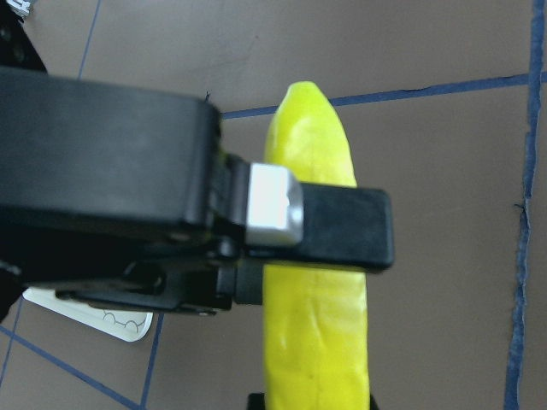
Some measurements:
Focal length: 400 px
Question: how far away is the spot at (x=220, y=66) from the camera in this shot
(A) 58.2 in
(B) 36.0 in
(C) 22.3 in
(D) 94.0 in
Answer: C

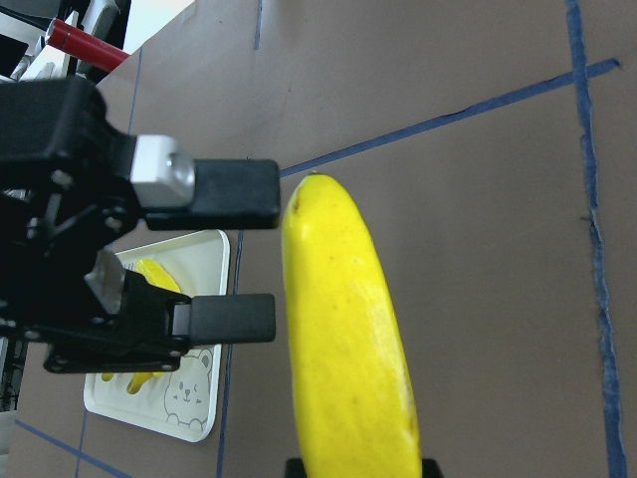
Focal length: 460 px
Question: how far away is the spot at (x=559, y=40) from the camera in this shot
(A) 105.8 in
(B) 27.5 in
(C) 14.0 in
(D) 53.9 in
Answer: C

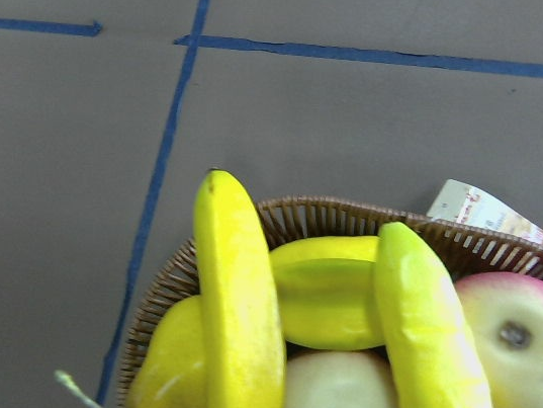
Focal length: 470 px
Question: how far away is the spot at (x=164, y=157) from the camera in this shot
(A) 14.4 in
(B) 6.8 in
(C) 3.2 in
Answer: A

